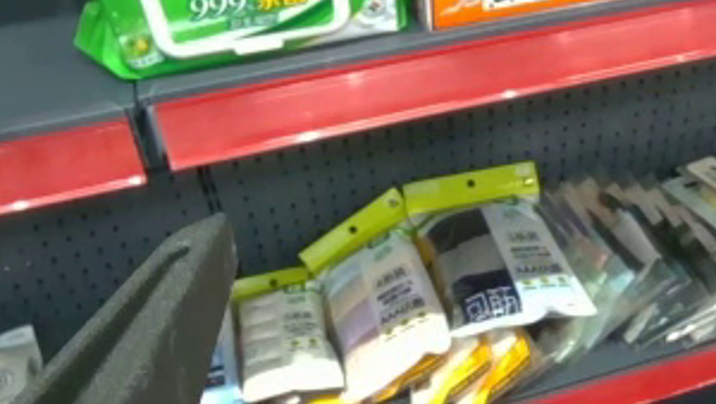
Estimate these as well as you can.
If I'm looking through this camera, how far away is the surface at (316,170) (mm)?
About 896 millimetres.
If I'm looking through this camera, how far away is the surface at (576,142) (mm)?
About 949 millimetres.
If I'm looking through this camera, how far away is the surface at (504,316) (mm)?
About 737 millimetres.
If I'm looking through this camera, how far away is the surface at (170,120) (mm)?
About 491 millimetres.
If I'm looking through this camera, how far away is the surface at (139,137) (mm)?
About 500 millimetres.
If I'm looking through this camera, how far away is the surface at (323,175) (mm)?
About 902 millimetres.
